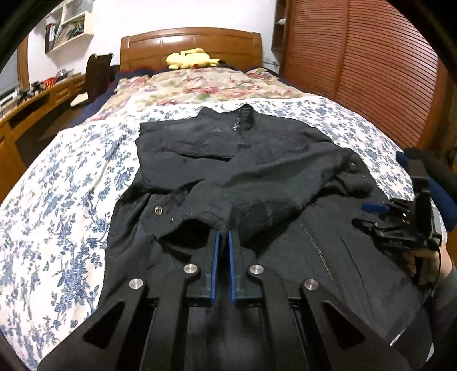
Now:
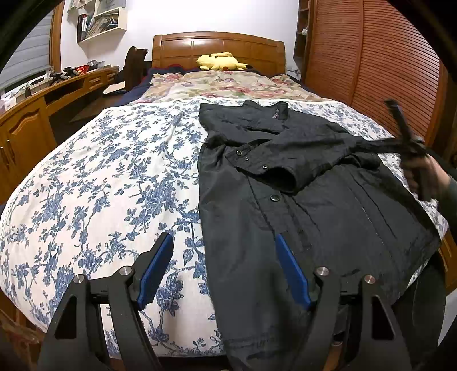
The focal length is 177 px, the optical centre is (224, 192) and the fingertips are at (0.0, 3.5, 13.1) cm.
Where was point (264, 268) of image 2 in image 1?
out of view
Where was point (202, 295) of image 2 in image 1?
out of view
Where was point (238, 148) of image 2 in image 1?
[163, 198]
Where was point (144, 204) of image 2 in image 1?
[62, 288]
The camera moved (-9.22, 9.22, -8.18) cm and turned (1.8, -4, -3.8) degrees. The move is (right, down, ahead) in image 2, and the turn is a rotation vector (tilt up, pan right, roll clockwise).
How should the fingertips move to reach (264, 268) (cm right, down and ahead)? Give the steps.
Same point in image 1: out of view, so can't triangulate
Depth by eye: about 13.6 cm
Right of the camera: about 3.3 cm
Down from the camera: about 6.4 cm
Offset = (right, down, depth) - fingertips = (3.3, 6.4, 13.6) - (0.0, 3.5, 13.1) = (3.3, 2.9, 0.5) cm
Between the fingers? no
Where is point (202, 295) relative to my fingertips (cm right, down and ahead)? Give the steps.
Same point in image 1: out of view, so can't triangulate
Depth by eye: about 12.1 cm
Right of the camera: about -1.8 cm
Down from the camera: about 8.2 cm
Offset = (right, down, depth) - fingertips = (-1.8, 8.2, 12.1) - (0.0, 3.5, 13.1) = (-1.8, 4.7, -1.0) cm
Between the fingers? no
